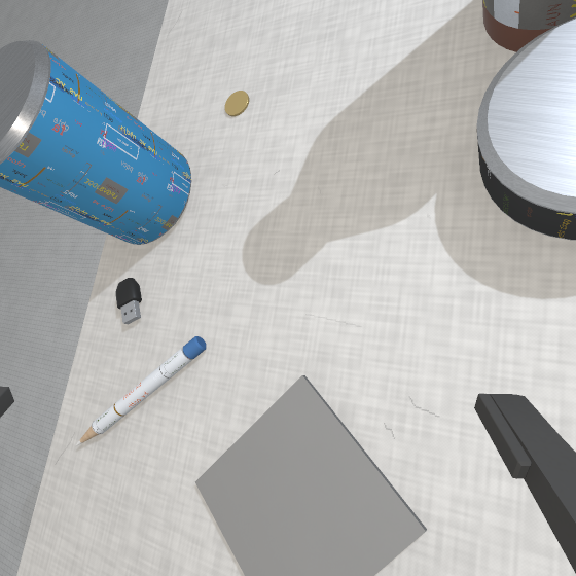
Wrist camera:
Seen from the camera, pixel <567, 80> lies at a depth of 0.154 m.
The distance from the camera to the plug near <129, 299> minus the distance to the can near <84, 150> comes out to 0.060 m.
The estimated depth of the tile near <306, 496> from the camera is 0.191 m.
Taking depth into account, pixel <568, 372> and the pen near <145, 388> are 0.213 m apart.
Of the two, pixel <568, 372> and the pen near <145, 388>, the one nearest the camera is pixel <568, 372>.
